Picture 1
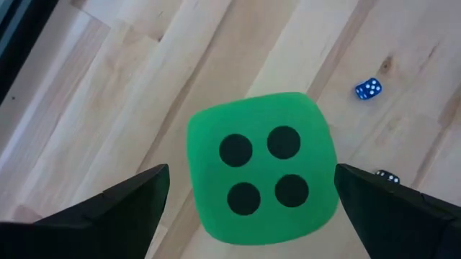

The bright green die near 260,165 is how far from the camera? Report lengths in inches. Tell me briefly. Estimated at 4.7 inches.
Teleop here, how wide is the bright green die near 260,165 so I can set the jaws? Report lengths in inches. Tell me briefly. roughly 3.0 inches
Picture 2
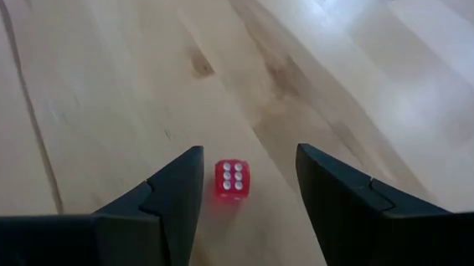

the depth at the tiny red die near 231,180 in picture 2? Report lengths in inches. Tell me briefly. Somewhere near 4.1 inches.
